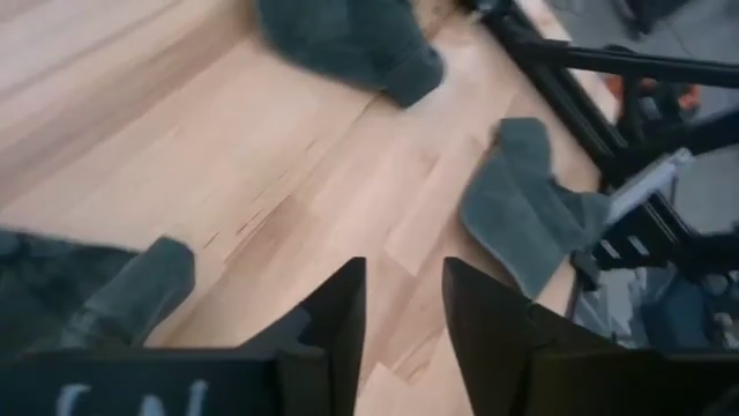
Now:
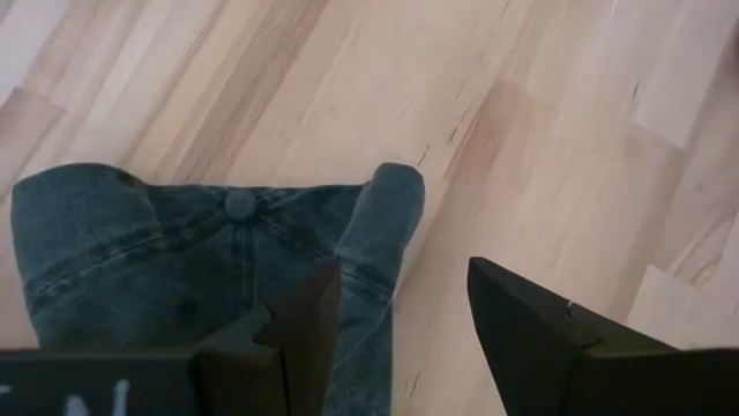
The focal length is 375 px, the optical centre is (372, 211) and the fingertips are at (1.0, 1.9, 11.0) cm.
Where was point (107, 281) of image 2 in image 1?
out of view
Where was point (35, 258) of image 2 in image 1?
out of view
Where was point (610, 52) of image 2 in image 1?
[377, 199]
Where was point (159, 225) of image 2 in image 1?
out of view
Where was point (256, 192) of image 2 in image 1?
[25, 236]
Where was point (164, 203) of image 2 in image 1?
out of view
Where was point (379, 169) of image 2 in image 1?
[157, 240]
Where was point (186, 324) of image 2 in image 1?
out of view
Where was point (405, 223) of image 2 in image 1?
[165, 290]
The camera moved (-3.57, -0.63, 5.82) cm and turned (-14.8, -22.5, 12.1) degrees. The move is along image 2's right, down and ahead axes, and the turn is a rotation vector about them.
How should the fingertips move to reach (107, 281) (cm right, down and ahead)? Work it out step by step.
Same point in image 1: out of view, so can't triangulate
Depth by eye ~ 14.9 cm
Right of the camera = (x - centre x) * depth / focal length = (107 - 372) * 14.9 / 375 = -10.5 cm
Down from the camera = (y - centre y) * depth / focal length = (281 - 211) * 14.9 / 375 = 2.8 cm
Offset = (right, down, depth) - fingertips = (-10.5, 2.8, 14.9) - (1.0, 1.9, 11.0) = (-11.5, 0.9, 3.9) cm
Would closing now pinch that exact spot? no
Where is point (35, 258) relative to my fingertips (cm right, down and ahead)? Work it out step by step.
Same point in image 1: out of view, so can't triangulate
Depth by eye ~ 14.5 cm
Right of the camera ~ -13.2 cm
Down from the camera ~ 1.8 cm
Offset = (right, down, depth) - fingertips = (-13.2, 1.8, 14.5) - (1.0, 1.9, 11.0) = (-14.2, -0.1, 3.5) cm
Would closing now pinch that exact spot? no
